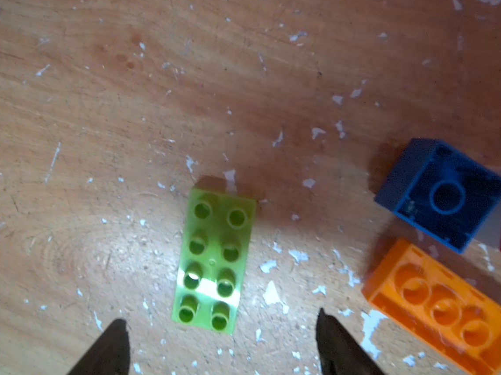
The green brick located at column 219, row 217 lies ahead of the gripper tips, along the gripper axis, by 2.0 in.
